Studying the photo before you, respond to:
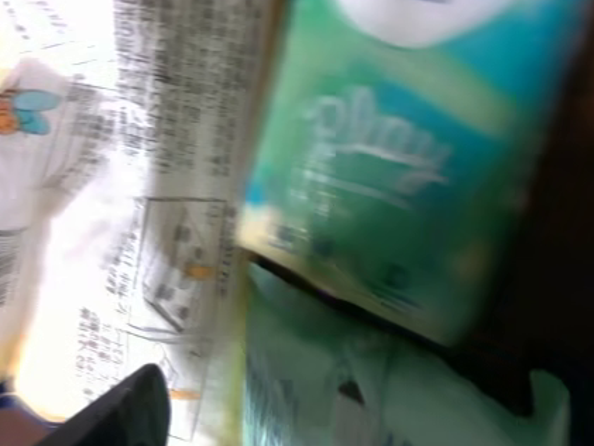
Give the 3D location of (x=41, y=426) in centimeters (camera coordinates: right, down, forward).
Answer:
(-10.6, 8.5, 19.8)

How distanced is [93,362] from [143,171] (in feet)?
0.172

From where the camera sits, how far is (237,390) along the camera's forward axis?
0.360ft

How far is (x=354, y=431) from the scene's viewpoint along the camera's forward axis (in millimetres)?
89

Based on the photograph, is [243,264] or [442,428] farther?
[243,264]

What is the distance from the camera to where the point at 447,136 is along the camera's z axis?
73mm

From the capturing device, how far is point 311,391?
0.096 metres

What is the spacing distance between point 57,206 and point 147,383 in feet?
0.181

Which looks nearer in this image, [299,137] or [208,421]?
[299,137]

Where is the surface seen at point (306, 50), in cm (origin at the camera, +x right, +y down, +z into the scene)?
(0.2, -3.1, 8.3)

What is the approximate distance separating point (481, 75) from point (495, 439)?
0.204 feet

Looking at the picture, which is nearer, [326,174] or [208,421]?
[326,174]

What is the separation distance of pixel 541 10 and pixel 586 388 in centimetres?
6.2

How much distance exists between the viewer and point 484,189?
0.075 meters

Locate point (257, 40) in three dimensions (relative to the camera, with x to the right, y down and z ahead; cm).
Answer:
(-0.8, -3.8, 9.6)

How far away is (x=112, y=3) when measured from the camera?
0.262 feet

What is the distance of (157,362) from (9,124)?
0.225 feet

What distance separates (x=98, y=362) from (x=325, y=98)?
8.2 cm

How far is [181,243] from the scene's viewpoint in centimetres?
9.7

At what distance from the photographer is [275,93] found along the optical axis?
91 millimetres

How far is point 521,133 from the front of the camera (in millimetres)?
72
